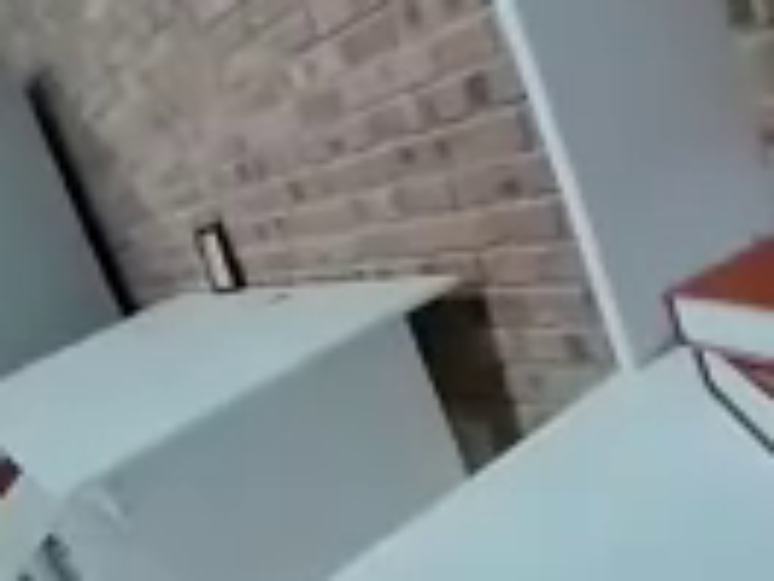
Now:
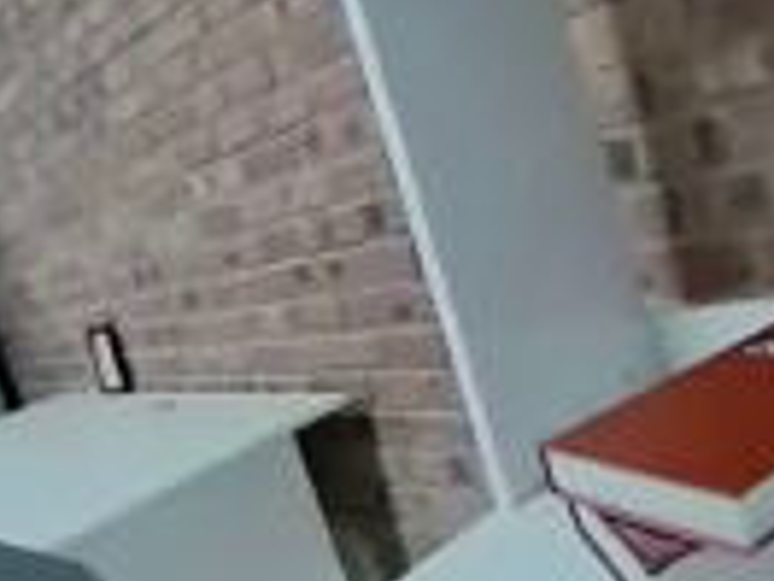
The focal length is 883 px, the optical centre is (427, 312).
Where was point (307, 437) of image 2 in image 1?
[419, 321]
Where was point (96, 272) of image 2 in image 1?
[202, 172]
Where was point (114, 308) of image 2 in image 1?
[221, 206]
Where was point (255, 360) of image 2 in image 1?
[365, 247]
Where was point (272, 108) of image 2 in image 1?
out of view
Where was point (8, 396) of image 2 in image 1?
[123, 302]
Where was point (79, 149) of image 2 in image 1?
[176, 48]
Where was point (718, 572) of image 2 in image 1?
out of view
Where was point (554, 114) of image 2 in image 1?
out of view
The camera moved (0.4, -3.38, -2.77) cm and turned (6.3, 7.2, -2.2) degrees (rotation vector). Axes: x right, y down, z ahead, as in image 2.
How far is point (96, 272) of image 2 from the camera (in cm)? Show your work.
Same point in image 1: (202, 172)
Lens distortion: too large to triangulate
Estimated depth ~ 170.2 cm
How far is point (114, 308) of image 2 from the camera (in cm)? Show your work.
Same point in image 1: (221, 206)
Lens distortion: too large to triangulate
Estimated depth ~ 169.6 cm
